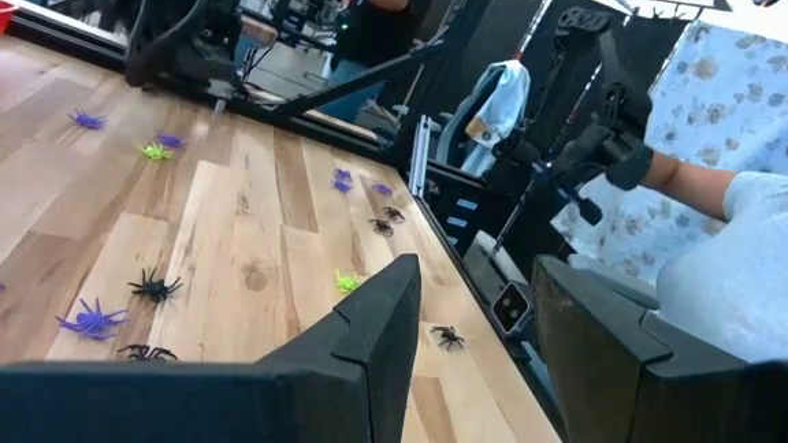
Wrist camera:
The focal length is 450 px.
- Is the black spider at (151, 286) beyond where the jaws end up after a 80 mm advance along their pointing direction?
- yep
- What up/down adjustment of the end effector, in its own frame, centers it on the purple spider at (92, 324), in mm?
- down by 107 mm
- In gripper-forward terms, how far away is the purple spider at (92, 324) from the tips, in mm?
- 129 mm
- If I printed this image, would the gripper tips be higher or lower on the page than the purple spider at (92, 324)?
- higher
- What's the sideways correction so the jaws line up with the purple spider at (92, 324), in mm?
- left by 224 mm
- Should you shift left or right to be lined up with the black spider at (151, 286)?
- left
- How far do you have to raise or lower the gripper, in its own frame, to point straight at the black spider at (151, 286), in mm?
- down by 110 mm
